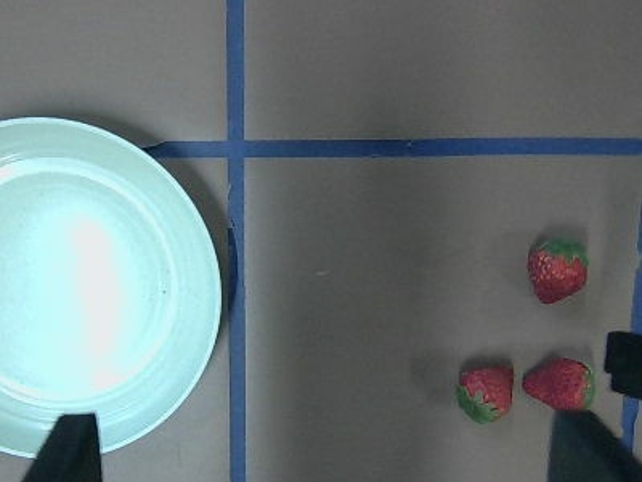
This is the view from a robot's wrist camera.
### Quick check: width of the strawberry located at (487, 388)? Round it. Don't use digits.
three centimetres

